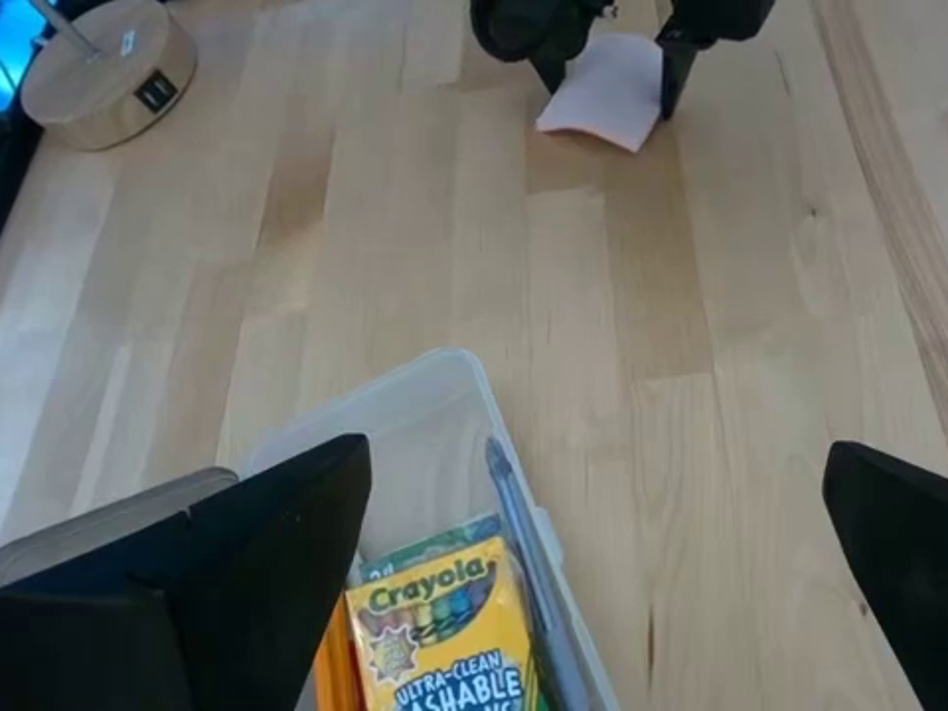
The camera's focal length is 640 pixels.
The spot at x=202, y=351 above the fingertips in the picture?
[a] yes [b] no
a
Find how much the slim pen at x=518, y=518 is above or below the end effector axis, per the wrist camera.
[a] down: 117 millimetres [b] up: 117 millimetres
a
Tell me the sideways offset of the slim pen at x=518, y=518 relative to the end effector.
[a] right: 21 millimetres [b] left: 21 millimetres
b
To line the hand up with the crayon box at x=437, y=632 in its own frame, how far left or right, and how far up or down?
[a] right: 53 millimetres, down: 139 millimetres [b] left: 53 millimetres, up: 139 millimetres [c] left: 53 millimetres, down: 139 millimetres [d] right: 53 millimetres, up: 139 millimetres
c
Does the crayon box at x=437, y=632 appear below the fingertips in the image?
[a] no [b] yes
b
